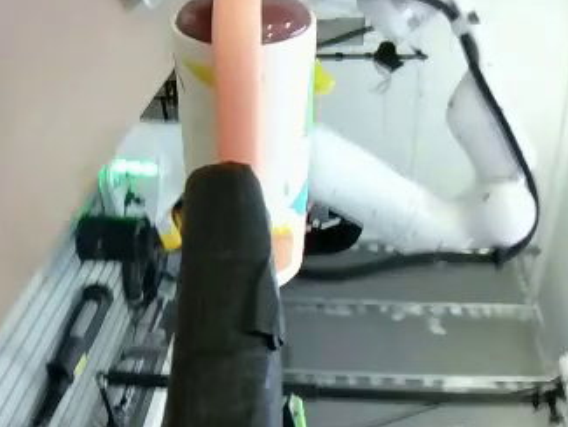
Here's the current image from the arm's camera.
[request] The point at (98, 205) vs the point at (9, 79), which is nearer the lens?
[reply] The point at (9, 79).
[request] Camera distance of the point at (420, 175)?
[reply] Roughly 438 cm.
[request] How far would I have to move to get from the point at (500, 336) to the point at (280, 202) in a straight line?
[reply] Roughly 432 cm.
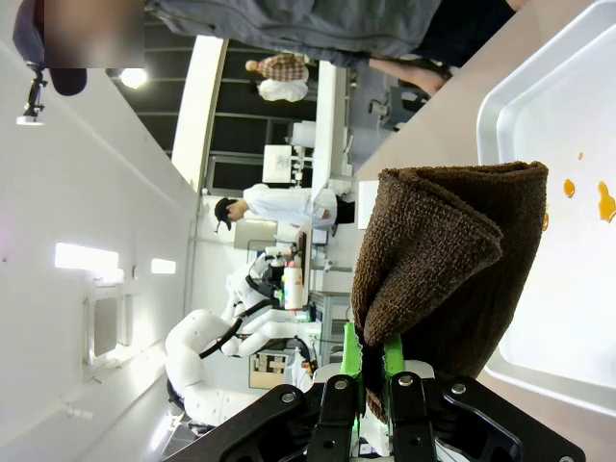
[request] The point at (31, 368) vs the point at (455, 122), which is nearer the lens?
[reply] The point at (455, 122).
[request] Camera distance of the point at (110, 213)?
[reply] Roughly 277 cm.
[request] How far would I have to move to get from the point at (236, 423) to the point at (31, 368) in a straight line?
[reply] Roughly 231 cm.
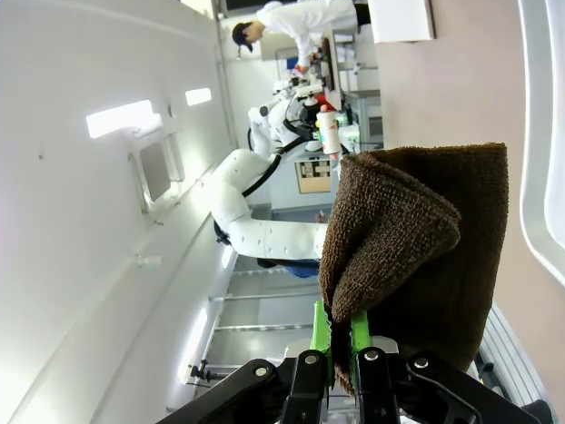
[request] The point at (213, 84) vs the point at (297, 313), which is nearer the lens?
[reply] The point at (297, 313).
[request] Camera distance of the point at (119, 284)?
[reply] Roughly 218 cm.
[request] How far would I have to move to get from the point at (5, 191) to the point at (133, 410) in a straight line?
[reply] Roughly 176 cm.
